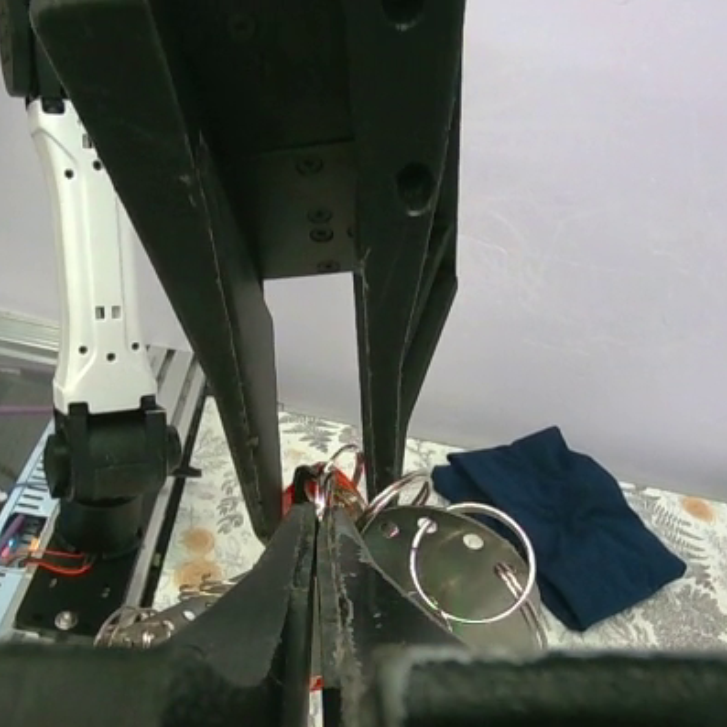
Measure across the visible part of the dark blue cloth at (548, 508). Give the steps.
True size ≈ 20.4 cm
Edges: (492, 449), (636, 601)
Size in pixels = √((636 − 492)² + (601 − 449)²) = 209 px
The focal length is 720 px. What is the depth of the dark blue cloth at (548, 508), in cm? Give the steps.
Depth = focal length × true size / size in pixels = 720 × 20.4 / 209 = 70.3 cm
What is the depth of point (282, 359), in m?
0.836
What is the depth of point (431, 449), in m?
0.802
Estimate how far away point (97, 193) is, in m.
0.447
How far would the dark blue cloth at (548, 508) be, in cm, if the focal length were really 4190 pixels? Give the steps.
Depth = focal length × true size / size in pixels = 4190 × 20.4 / 209 = 409.0 cm
